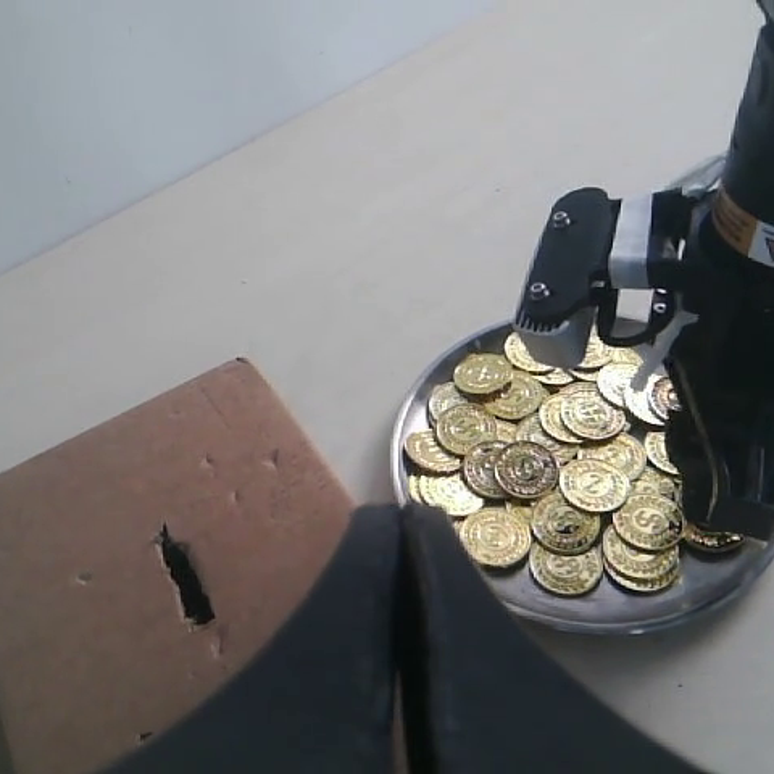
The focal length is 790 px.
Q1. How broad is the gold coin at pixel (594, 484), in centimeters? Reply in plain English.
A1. The real-world width of the gold coin at pixel (594, 484) is close to 3.5 cm.

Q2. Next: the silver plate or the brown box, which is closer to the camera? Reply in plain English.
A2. The silver plate and the brown box differ in depth, and the closer of them is the brown box.

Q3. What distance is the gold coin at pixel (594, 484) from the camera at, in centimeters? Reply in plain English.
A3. The distance from the camera to the gold coin at pixel (594, 484) is 41.1 cm.

